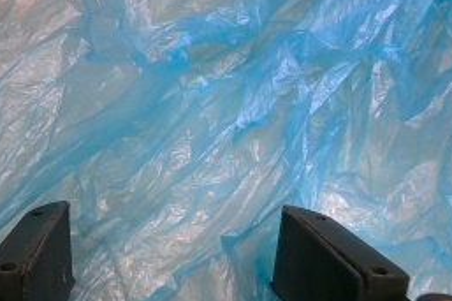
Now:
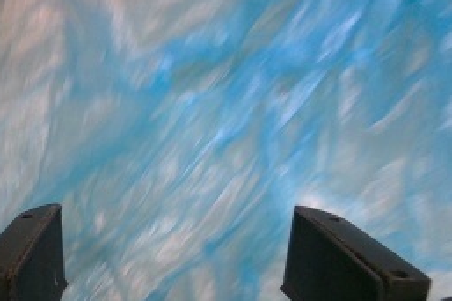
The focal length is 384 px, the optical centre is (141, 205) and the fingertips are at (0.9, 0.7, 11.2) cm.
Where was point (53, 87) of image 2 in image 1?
[65, 48]
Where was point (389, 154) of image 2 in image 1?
[422, 153]
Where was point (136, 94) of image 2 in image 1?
[155, 66]
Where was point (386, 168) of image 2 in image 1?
[418, 168]
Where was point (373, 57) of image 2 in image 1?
[402, 54]
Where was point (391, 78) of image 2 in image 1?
[422, 76]
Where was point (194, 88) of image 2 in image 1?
[210, 71]
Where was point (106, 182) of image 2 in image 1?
[112, 162]
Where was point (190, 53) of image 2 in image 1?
[211, 31]
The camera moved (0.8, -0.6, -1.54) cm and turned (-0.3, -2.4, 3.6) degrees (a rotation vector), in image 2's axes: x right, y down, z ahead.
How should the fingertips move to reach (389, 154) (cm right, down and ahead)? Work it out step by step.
Same point in image 1: (422, 153)
Lens distortion: small
Without the rotation = (422, 153) rotated by (0.3, 2.4, -3.6) degrees = (444, 131)
Shift in x = 444 - 389 = 55 px
Pixels from centre = 444 - 141 = 303 px
Depth = (focal length * move right - pixels from centre * move ahead) / shift = (384 * 0.8 - 303 * (-1.54)) / 55 = (307.2 - (-466.62)) / 55 = 773.82 / 55 = 14.1 cm
Right of the camera = (x - centre x) * depth / focal length = (389 - 141) * 14.1 / 384 = 9.1 cm
Down from the camera = (y - centre y) * depth / focal length = (154 - 205) * 14.1 / 384 = -1.9 cm
From the fingertips = (right, down, depth) - fingertips = (9.1, -1.9, 14.1) - (0.9, 0.7, 11.2) = (8.2, -2.6, 2.9) cm
Would closing now pinch that exact spot? no
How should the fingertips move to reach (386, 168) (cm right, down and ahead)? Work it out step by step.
Same point in image 1: (418, 168)
Lens distortion: small
Without the rotation = (418, 168) rotated by (0.3, 2.4, -3.6) degrees = (440, 146)
Shift in x = 440 - 386 = 54 px
Pixels from centre = 440 - 141 = 299 px
Depth = (focal length * move right - pixels from centre * move ahead) / shift = (384 * 0.8 - 299 * (-1.54)) / 54 = (307.2 - (-460.46)) / 54 = 767.66 / 54 = 14.2 cm
Right of the camera = (x - centre x) * depth / focal length = (386 - 141) * 14.2 / 384 = 9.1 cm
Down from the camera = (y - centre y) * depth / focal length = (168 - 205) * 14.2 / 384 = -1.4 cm
From the fingertips = (right, down, depth) - fingertips = (9.1, -1.4, 14.2) - (0.9, 0.7, 11.2) = (8.2, -2.1, 3.0) cm
Would closing now pinch that exact spot? no
